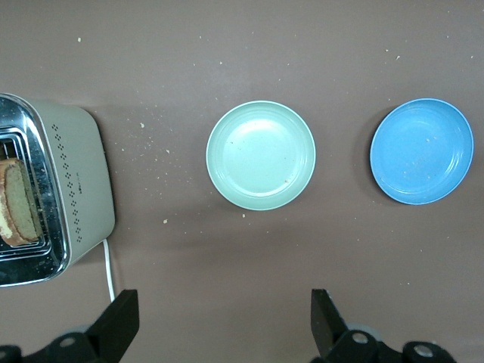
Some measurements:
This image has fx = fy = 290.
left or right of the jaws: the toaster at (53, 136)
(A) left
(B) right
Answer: (A) left
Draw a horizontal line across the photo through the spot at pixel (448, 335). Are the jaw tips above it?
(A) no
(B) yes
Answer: (B) yes
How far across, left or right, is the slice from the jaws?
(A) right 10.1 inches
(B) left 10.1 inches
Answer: (B) left 10.1 inches
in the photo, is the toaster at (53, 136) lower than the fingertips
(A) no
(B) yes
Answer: (A) no
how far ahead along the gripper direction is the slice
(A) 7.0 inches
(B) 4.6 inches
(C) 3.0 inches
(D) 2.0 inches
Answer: (A) 7.0 inches
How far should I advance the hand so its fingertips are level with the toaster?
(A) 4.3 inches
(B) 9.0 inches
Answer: (B) 9.0 inches
